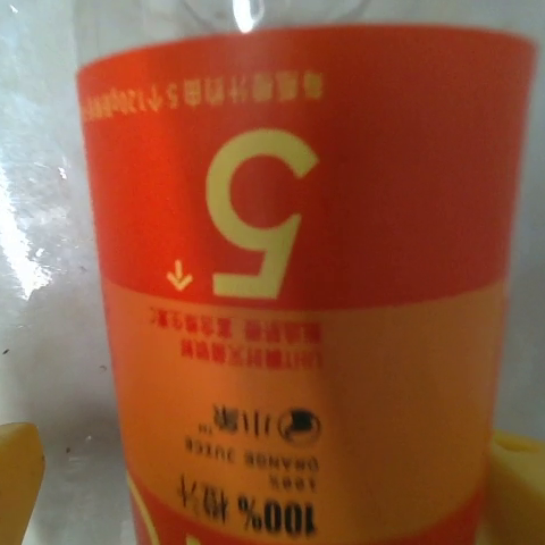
<question>How distant is the orange bottle at pixel <307, 284> from the gripper fingertips (cm)?</question>
<answer>5.7cm.</answer>
